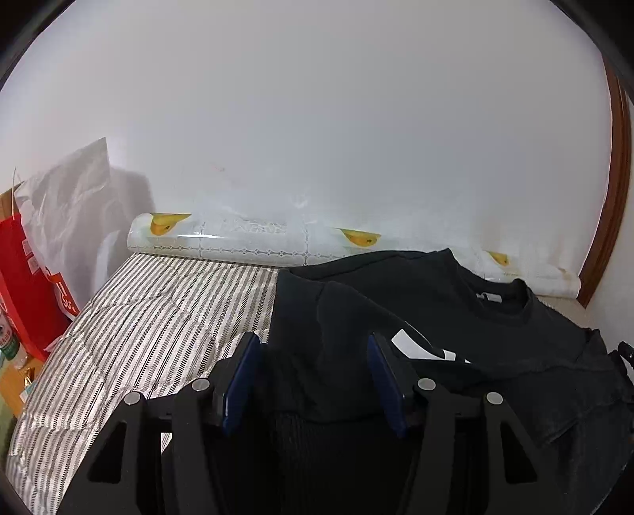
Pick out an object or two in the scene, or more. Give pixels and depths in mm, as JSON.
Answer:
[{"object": "black shirt", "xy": [456, 308], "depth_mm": 223}, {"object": "striped bed", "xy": [159, 317], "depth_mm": 193}]

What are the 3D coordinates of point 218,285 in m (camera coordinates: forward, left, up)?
(0.244, 0.102, -0.012)

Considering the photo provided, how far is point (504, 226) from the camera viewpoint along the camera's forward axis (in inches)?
12.96

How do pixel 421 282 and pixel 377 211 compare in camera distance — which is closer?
pixel 421 282

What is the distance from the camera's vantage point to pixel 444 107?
0.245 m

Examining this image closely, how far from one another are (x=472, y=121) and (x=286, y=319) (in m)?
0.365

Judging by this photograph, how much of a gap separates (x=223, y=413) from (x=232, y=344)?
0.414ft

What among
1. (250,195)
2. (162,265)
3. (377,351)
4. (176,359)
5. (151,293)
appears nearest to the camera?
(377,351)

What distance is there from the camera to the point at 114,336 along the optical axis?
16.2 cm

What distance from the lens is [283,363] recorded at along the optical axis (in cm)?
14.1

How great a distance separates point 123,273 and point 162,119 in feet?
0.726

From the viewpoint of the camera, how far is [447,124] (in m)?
0.258

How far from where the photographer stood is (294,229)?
28.4 centimetres

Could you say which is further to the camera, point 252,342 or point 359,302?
point 359,302

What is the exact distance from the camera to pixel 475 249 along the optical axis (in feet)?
1.055

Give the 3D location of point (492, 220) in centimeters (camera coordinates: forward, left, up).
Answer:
(32.5, -29.8, 9.0)

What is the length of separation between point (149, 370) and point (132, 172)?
1.026 ft

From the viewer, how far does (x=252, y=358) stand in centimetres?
11.1
